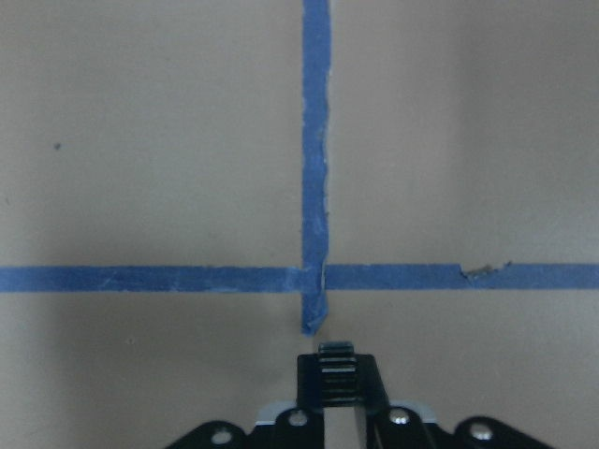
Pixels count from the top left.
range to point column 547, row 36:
15.1cm
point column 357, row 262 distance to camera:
16.3cm
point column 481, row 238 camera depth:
16.2cm
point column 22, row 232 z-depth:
16.0cm
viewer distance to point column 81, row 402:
17.0cm
